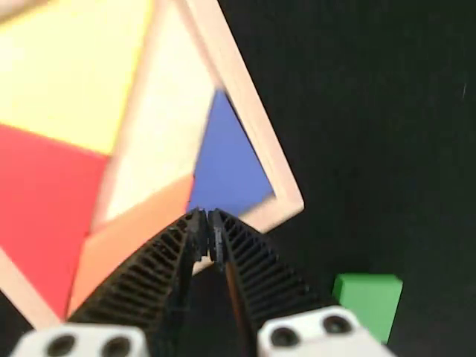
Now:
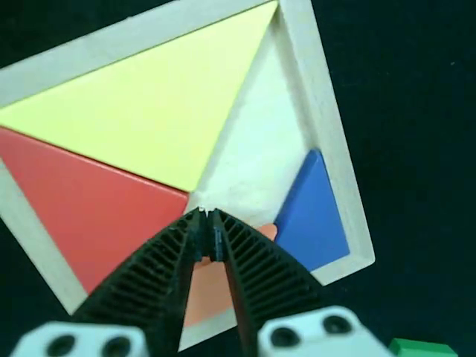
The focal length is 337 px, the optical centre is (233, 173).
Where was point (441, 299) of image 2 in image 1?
[378, 228]
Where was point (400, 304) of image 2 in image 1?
[337, 238]
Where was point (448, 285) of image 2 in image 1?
[382, 214]
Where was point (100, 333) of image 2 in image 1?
on the gripper
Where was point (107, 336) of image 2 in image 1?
on the gripper
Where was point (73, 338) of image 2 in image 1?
on the gripper
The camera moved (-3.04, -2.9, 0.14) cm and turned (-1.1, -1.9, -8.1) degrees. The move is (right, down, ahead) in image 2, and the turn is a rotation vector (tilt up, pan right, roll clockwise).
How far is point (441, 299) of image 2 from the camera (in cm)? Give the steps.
In image 1: (378, 228)
Lens distortion: small
Without the rotation = (378, 228) rotated by (1.1, 1.9, 8.1) degrees = (382, 243)
Disparity in x = 382 - 441 = -59 px
Pixels from centre = 382 - 233 = 149 px
Depth = (focal length * move right - pixels from centre * move ahead) / disparity = (337 * (-3.04) - 149 * 0.14) / (-59) = (-1024.48 - 20.86) / (-59) = -1045.34 / (-59) = 17.7 cm
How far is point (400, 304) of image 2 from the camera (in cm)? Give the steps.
In image 1: (337, 238)
Lens distortion: small
Without the rotation = (337, 238) rotated by (1.1, 1.9, 8.1) degrees = (339, 247)
Disparity in x = 339 - 400 = -61 px
Pixels from centre = 339 - 233 = 106 px
Depth = (focal length * move right - pixels from centre * move ahead) / disparity = (337 * (-3.04) - 106 * 0.14) / (-61) = (-1024.48 - 14.84) / (-61) = -1039.32 / (-61) = 17.0 cm
